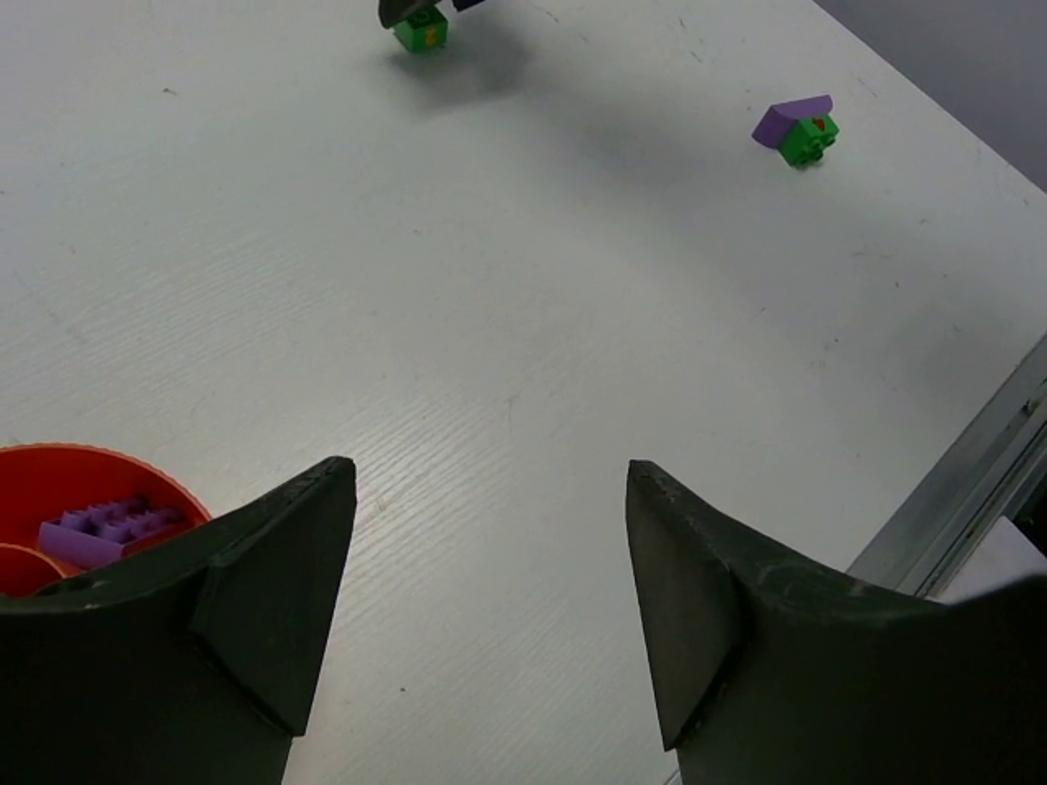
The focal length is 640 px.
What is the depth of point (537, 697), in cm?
32.9
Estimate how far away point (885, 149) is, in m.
0.566
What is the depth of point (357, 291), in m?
0.405
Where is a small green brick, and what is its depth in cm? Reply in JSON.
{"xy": [812, 134], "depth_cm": 50.8}
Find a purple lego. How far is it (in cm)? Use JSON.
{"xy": [782, 115], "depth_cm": 51.3}
